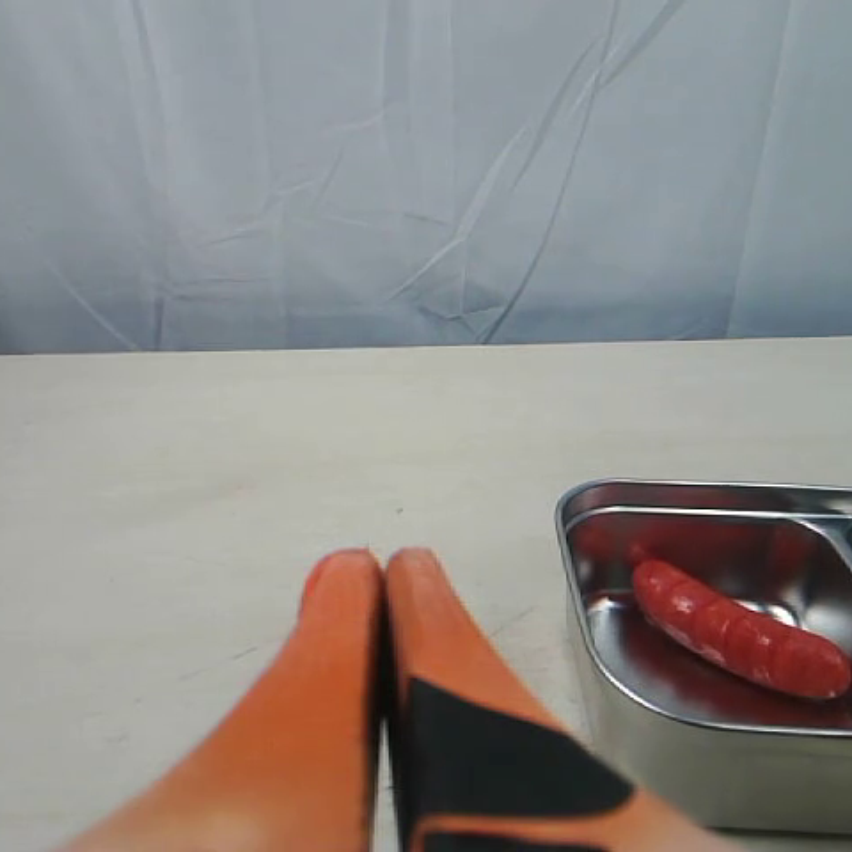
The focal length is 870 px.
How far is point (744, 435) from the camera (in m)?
0.597
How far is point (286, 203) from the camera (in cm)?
72.4
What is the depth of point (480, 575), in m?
0.454
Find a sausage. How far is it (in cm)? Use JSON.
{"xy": [774, 655], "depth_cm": 37.4}
